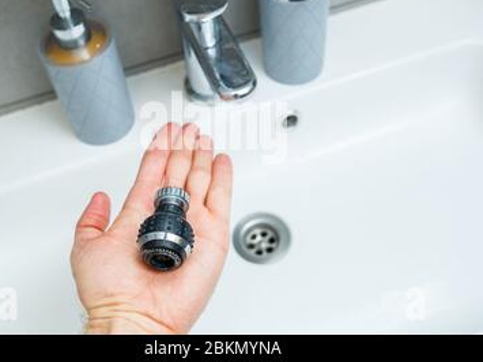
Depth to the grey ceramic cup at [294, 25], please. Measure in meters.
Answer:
~0.843 m
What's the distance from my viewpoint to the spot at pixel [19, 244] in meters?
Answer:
~0.904 m
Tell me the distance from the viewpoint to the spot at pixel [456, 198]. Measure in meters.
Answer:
~0.899 m
